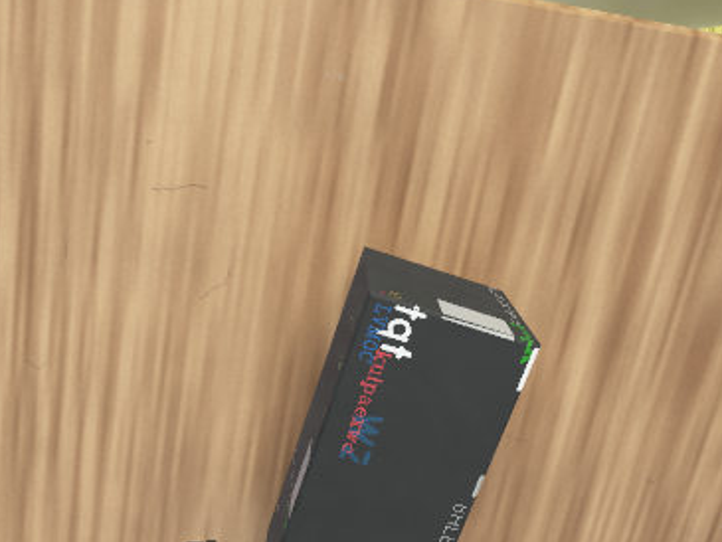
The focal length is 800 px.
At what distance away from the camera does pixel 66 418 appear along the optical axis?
217mm

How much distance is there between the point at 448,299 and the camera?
7.04 inches

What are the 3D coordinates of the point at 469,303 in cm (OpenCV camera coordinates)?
(2.5, 0.8, 18.2)

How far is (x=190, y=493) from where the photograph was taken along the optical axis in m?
0.223

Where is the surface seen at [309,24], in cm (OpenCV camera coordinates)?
(-1.2, -5.9, 19.4)

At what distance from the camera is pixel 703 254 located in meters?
0.209

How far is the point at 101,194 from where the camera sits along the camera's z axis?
0.202 metres

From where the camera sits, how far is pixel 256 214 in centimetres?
20.4

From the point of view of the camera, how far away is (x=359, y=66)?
196mm

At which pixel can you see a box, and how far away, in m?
(390, 457), 0.172 m

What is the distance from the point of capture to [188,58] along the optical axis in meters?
0.195
